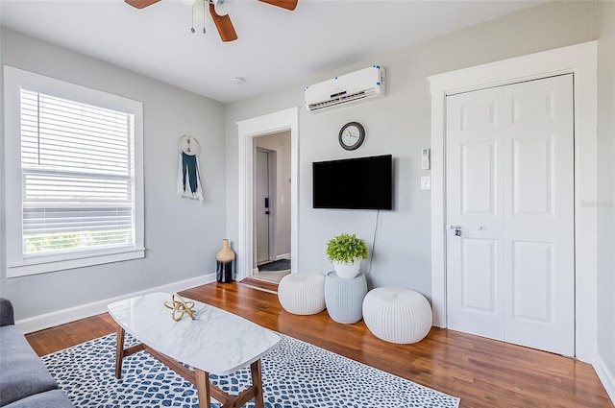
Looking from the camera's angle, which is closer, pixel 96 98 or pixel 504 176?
pixel 504 176

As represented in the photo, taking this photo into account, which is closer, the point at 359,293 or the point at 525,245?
the point at 525,245

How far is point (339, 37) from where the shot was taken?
2602 millimetres

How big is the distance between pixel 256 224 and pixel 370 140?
8.30ft

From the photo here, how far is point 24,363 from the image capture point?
4.32 ft

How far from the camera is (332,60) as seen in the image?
3023mm

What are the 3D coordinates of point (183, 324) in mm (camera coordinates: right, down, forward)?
(-700, 681, 1668)

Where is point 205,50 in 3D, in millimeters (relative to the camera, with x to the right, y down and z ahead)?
(-959, -1441, 2779)

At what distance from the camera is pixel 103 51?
9.20ft

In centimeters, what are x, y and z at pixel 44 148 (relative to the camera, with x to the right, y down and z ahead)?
(-233, -49, 263)

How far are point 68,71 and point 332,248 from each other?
117 inches

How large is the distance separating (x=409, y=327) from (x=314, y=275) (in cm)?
114

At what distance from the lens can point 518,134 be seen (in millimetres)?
2279

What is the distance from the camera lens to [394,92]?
9.29 feet

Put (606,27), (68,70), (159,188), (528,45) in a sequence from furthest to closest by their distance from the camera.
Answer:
(159,188)
(68,70)
(528,45)
(606,27)

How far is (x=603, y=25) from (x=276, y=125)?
2.94 m

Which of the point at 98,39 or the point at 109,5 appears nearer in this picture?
the point at 109,5

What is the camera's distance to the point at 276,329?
2.61m

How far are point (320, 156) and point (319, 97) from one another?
634mm

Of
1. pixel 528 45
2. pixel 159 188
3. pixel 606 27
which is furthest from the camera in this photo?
pixel 159 188

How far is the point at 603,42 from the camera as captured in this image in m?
1.90

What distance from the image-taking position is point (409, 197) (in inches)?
108

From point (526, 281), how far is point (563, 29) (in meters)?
1.86
